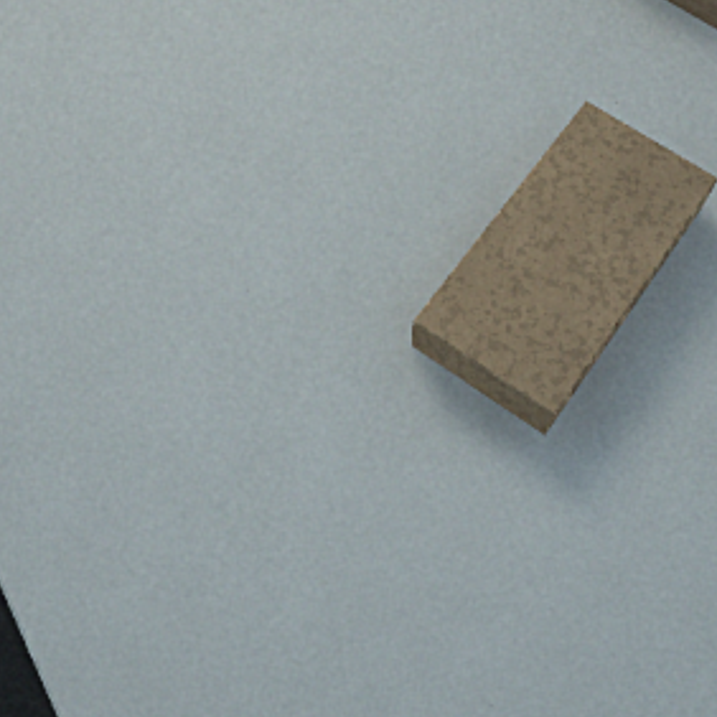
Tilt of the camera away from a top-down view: 21 deg
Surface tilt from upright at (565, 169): 90 deg
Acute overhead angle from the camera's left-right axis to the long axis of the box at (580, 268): 53 deg
